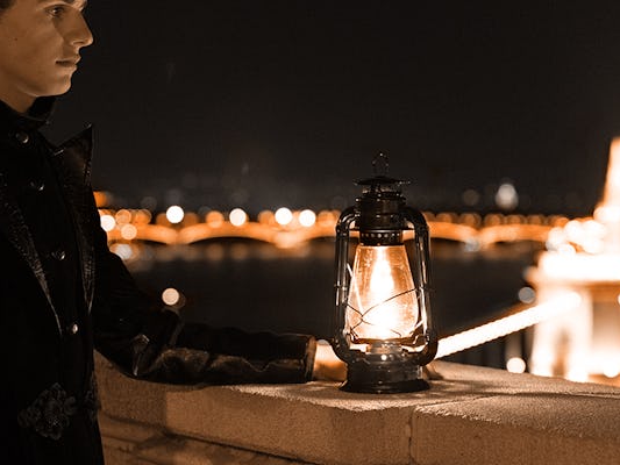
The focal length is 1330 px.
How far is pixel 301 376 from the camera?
2.31 metres

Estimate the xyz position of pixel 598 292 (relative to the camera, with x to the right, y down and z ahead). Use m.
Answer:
(3.73, 0.78, 17.20)

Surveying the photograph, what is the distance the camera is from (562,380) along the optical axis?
256 centimetres

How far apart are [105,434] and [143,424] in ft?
0.31

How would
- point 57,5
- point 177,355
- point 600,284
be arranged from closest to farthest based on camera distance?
point 57,5 < point 177,355 < point 600,284

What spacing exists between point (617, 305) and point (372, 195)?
15.9m

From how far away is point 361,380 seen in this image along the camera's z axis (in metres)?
2.28

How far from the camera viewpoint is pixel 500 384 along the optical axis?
7.92ft

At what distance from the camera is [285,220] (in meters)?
70.8

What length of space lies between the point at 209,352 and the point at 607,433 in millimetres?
713

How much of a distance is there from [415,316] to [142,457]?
56 centimetres

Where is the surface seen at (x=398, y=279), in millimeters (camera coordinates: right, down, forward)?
(155, 83, 2335)

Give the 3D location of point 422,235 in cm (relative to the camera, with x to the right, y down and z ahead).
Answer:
(20, 1, 231)

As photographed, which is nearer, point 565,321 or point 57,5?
point 57,5

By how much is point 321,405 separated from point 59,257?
0.54m

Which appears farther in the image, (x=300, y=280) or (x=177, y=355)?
(x=300, y=280)

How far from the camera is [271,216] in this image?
242ft

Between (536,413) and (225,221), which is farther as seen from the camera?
(225,221)

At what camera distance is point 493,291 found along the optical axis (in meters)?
68.0

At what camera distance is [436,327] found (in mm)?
2372

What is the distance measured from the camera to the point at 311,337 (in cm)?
237

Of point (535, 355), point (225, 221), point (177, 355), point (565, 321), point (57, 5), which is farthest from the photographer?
point (225, 221)

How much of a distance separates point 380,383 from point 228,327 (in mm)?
287
